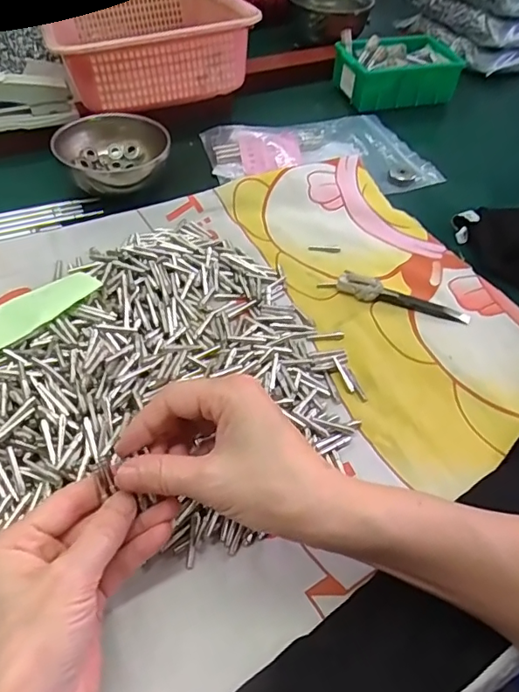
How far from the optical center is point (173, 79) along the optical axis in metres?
0.527

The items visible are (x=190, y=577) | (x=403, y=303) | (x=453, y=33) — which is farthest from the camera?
(x=453, y=33)

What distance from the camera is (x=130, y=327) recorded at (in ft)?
1.282

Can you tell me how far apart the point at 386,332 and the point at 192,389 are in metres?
0.207

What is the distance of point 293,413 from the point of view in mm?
348

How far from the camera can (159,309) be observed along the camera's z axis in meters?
0.411

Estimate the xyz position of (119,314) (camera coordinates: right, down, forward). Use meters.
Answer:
(-0.104, -0.024, 0.391)

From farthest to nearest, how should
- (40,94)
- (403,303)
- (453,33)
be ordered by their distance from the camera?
(453,33)
(40,94)
(403,303)

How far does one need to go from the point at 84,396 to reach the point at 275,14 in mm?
680

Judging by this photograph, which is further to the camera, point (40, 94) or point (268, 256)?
point (40, 94)

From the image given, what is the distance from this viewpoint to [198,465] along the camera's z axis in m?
0.244

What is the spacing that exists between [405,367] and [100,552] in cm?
24.8

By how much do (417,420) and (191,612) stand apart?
0.614ft

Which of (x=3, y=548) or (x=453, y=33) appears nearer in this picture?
(x=3, y=548)

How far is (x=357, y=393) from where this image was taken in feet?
1.226

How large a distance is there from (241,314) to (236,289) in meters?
0.028

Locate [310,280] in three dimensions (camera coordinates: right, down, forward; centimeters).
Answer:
(4.4, -5.7, 45.3)

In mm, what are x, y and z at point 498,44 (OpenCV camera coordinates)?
(314, -396, 694)

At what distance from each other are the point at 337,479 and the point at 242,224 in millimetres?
317

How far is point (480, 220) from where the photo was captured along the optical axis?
49.0 centimetres

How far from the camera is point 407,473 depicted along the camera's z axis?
1.098 ft

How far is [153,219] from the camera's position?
491mm

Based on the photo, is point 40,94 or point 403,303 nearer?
point 403,303
